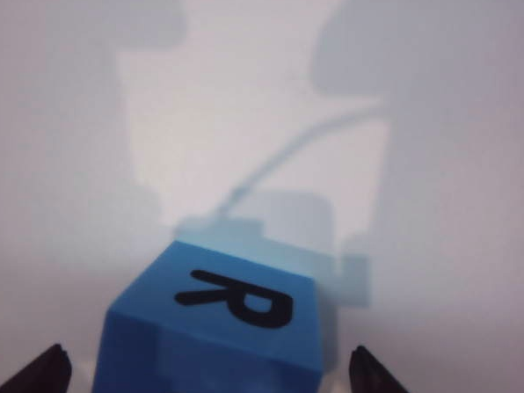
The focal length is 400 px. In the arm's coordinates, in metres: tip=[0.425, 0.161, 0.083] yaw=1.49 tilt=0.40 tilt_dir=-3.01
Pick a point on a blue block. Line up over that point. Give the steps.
Blue block: at (212, 333)
Where the gripper would land: (210, 360)
Error right in the image ≈ 0.000 m
Error up in the image ≈ 0.008 m
Image right, in the arm's axes = (cos(yaw), sin(yaw)) = (cos(1.49), sin(1.49)) = (0.081, 0.997)
Image up, in the arm's axes = (-sin(yaw), cos(yaw)) = (-0.997, 0.081)
Move = error right × image right + error up × image up = 0.000 × (0.081, 0.997) + 0.008 × (-0.997, 0.081) = (-0.008, 0.001) m
New position = tip + move = (0.425, 0.161) + (-0.008, 0.001) = (0.417, 0.162) m
Distance to move = √((-0.008)² + 0.001²) = 0.008 m
Already lined up (within 0.02 m)? 0.008 < 0.02, so yes
